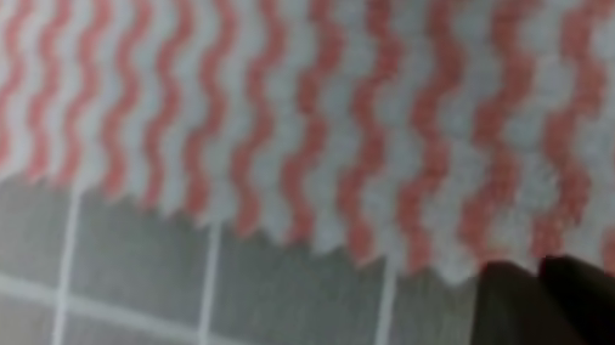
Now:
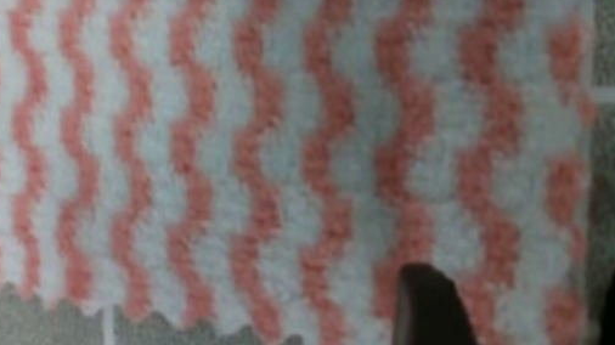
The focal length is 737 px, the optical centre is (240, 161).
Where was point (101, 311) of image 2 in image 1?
[210, 226]
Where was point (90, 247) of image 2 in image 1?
[211, 167]
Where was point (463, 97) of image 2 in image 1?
[559, 69]
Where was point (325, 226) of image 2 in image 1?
[424, 165]
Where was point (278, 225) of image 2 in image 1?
[383, 161]
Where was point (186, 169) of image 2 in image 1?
[307, 108]
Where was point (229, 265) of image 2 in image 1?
[334, 192]
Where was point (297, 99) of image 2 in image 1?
[415, 58]
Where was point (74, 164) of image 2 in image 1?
[208, 96]
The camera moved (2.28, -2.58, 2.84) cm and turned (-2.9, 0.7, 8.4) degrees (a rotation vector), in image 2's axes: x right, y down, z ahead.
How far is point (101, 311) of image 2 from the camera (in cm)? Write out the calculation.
In image 1: (210, 226)
Lens distortion: small
With the camera's turn undone = (210, 226) rotated by (2.9, -0.7, -8.4) degrees = (208, 193)
Disparity in y = 193 - 311 = -118 px
Pixels from centre = 193 - 161 = 32 px
Depth = (focal length * move down - pixels from centre * move ahead) / disparity = (737 * (-2.58) - 32 * 2.84) / (-118) = (-1901.46 - 90.88) / (-118) = -1992.34 / (-118) = 16.9 cm
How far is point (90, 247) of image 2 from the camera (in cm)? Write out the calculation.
In image 1: (211, 167)
Lens distortion: small
With the camera's turn undone = (211, 167) rotated by (2.9, -0.7, -8.4) degrees = (200, 135)
Disparity in y = 135 - 247 = -112 px
Pixels from centre = 135 - 161 = -26 px
Depth = (focal length * move down - pixels from centre * move ahead) / disparity = (737 * (-2.58) - (-26) * 2.84) / (-112) = (-1901.46 - (-73.84)) / (-112) = -1827.62 / (-112) = 16.3 cm
